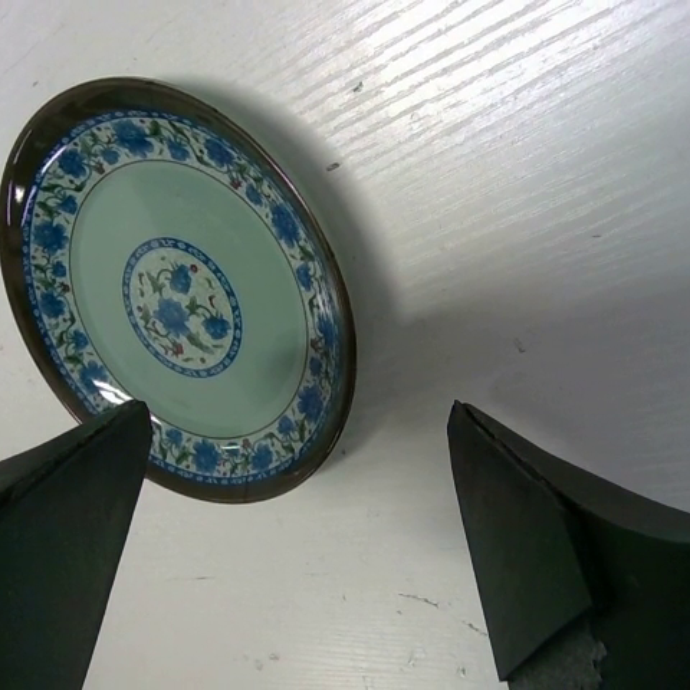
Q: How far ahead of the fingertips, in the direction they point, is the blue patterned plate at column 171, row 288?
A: 2.6 inches
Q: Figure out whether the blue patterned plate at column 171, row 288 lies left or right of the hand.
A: Left
